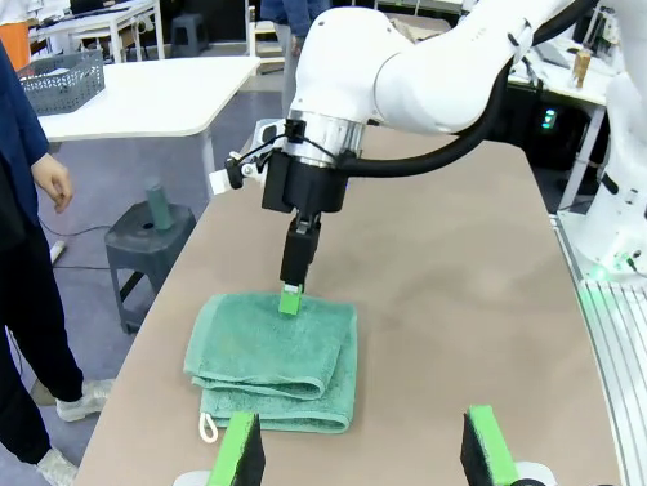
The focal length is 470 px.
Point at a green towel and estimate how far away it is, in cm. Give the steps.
Pixel: (280, 361)
Edge pixels: (186, 354), (357, 369)
Apparent size = √((357 − 186)² + (369 − 354)²) = 172 px
Physical size ≈ 19.5 cm
Distance = focal length × physical size ÷ apparent size = 470 × 19.5 ÷ 172 = 53.3 cm
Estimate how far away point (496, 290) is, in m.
0.65
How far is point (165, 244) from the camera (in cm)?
138.6
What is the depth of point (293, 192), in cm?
49.3
